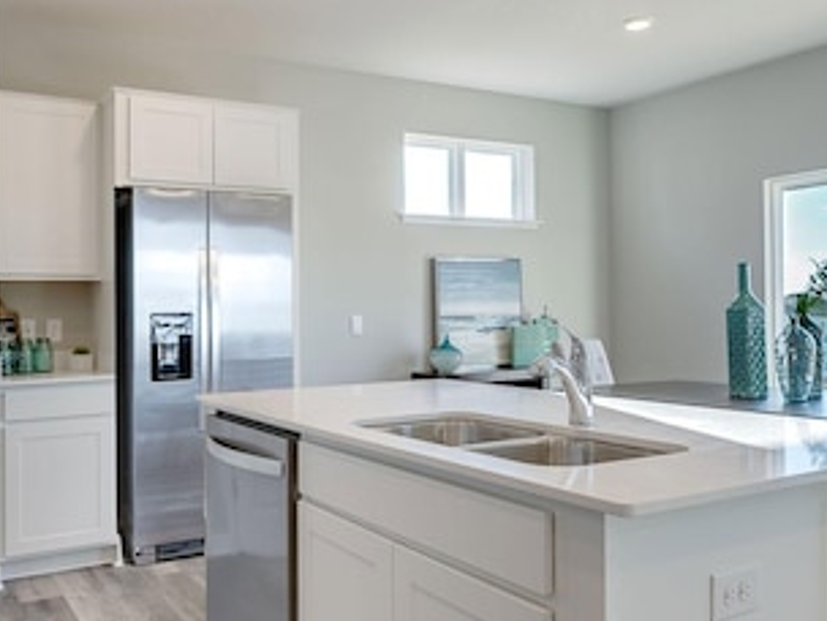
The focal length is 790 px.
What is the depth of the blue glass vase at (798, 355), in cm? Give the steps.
Edges: (798, 315), (792, 404)
Real size: about 36.5 cm
Size in the image = sqrt((798 - 792)^2 + (404 - 315)^2) = 89 px
Depth = focal length * real size / size in the image = 790 * 36.5 / 89 = 324.0 cm
